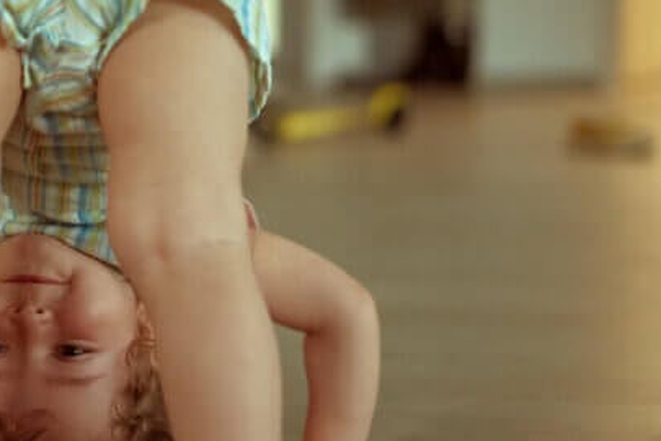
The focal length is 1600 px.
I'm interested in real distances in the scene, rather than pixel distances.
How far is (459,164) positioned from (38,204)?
2502 millimetres

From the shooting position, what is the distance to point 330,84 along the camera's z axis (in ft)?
22.1

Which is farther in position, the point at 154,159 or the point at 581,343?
the point at 581,343

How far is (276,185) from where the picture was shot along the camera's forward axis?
3.07 metres

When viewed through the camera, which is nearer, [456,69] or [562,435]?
[562,435]

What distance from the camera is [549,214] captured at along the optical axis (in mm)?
2694

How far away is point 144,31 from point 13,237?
0.64 ft

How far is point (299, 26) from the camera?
7.24 m

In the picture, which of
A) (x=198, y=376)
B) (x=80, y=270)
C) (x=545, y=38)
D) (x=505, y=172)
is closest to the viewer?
(x=198, y=376)

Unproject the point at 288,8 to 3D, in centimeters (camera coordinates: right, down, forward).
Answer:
(-19, -96, 729)

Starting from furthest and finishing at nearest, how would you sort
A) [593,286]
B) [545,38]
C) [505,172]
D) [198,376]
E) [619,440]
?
[545,38], [505,172], [593,286], [619,440], [198,376]

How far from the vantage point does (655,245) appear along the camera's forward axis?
2.35 metres

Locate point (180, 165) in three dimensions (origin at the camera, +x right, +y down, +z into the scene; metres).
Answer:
(-0.08, -0.03, 0.85)

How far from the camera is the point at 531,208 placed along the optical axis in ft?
9.12

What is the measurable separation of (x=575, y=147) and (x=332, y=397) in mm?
2871

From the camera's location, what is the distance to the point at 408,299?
1.89 meters

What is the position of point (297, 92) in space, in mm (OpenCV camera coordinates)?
(-127, -493, 6189)

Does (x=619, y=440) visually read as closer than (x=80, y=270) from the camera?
No

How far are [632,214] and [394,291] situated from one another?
2.83 feet

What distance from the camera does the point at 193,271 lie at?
2.69ft

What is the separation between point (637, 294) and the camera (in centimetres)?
194

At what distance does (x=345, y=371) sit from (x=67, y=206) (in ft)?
0.72

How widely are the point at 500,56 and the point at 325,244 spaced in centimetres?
432
